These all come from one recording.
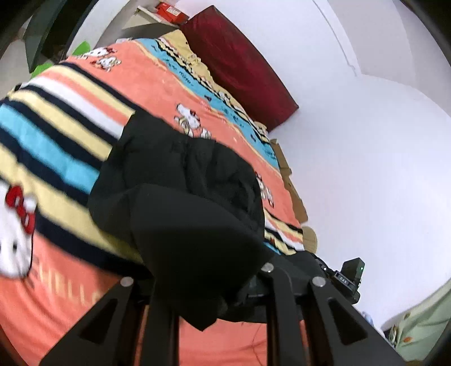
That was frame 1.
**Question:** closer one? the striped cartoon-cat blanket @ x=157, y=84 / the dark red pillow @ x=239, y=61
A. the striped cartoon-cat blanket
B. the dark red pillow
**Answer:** A. the striped cartoon-cat blanket

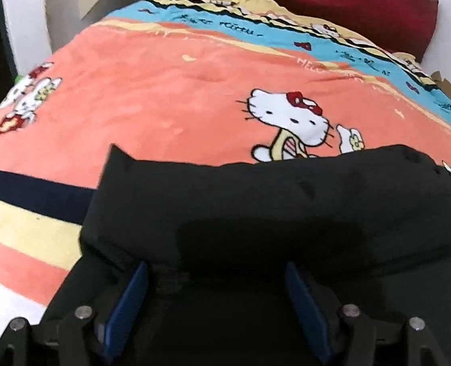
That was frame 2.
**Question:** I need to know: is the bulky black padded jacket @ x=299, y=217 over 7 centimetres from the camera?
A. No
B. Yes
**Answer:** B. Yes

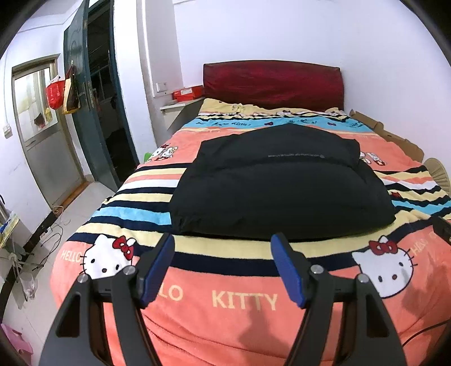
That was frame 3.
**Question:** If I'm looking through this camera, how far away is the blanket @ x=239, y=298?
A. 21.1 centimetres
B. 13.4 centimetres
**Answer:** A. 21.1 centimetres

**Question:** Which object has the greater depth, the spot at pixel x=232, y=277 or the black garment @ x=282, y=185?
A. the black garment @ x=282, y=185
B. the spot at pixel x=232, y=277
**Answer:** A. the black garment @ x=282, y=185

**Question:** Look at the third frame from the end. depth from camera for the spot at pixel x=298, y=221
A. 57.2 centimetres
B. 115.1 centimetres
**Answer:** B. 115.1 centimetres

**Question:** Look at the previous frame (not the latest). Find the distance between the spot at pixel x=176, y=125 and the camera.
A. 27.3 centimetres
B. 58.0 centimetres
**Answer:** A. 27.3 centimetres

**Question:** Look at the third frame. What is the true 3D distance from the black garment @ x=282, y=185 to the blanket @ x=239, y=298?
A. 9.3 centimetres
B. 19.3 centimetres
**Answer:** B. 19.3 centimetres

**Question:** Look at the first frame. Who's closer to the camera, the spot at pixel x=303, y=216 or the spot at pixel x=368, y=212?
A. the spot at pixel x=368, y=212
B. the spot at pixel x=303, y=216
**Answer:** A. the spot at pixel x=368, y=212

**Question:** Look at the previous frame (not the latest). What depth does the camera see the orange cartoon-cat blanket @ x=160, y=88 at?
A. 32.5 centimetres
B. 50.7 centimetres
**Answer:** A. 32.5 centimetres

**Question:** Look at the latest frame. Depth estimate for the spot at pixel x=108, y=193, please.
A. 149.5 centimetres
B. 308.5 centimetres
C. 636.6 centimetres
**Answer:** A. 149.5 centimetres

